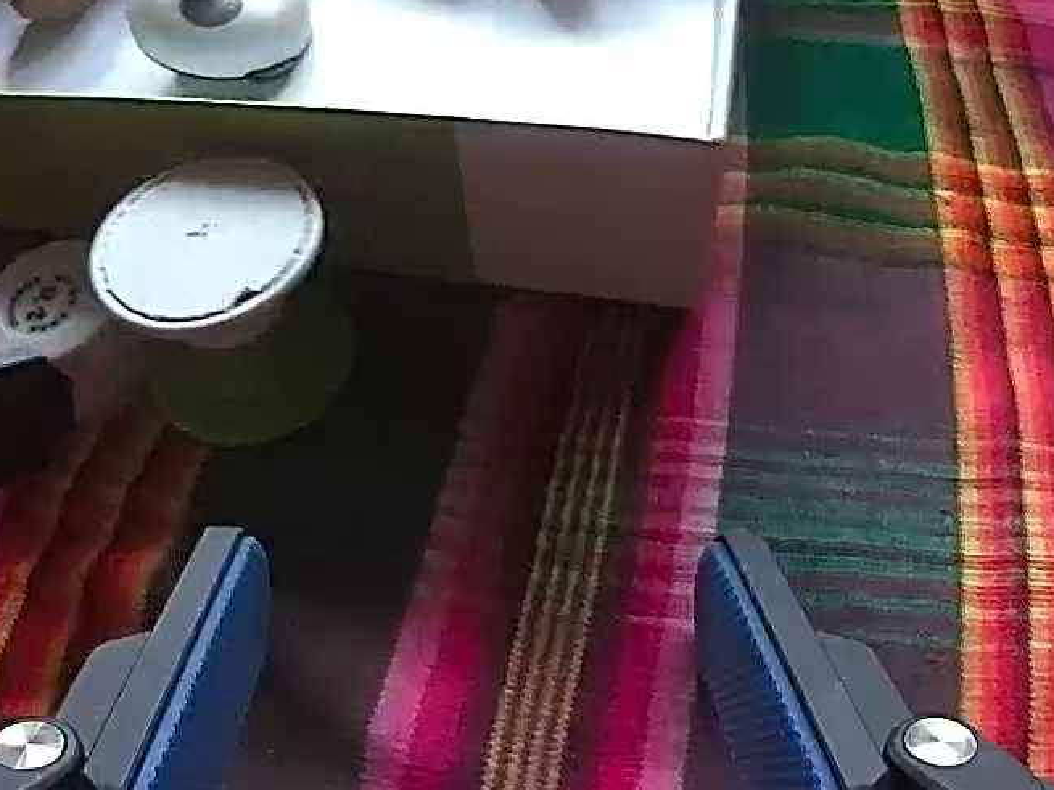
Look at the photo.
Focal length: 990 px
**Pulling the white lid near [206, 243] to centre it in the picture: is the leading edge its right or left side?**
right

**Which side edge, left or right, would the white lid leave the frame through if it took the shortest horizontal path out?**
left

